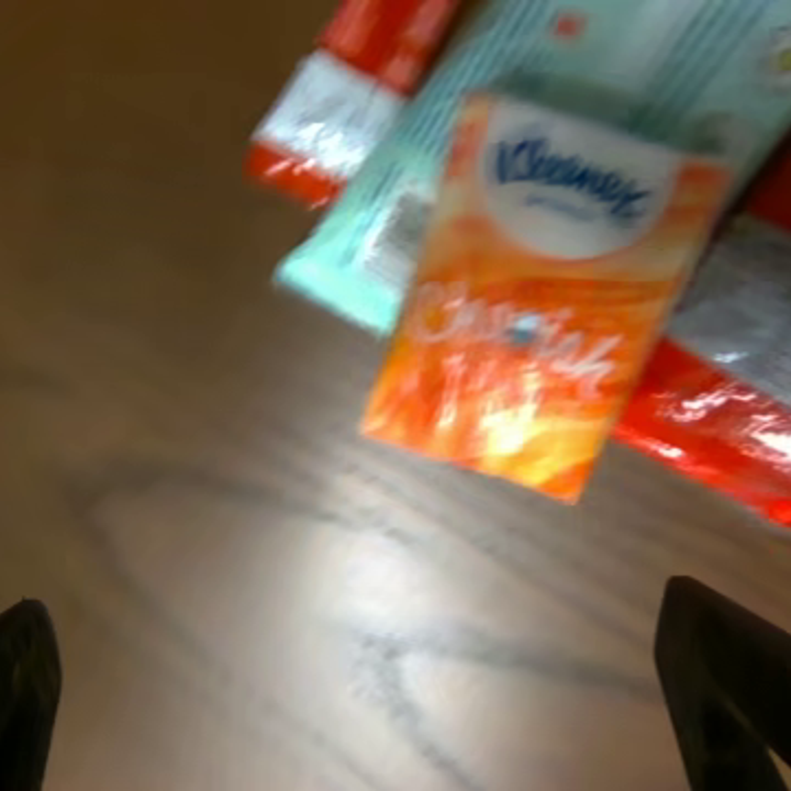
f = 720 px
(1) If one person said the orange packet located at (578, 207) is left of the red snack pouch located at (326, 124) and another said the red snack pouch located at (326, 124) is left of the orange packet located at (578, 207), which claim would be wrong, the first claim or the second claim?
Solution: the first claim
(2) Would shifting the orange packet located at (578, 207) a little to the left in the picture bring it closer to the red snack pouch located at (326, 124) there?
Solution: yes
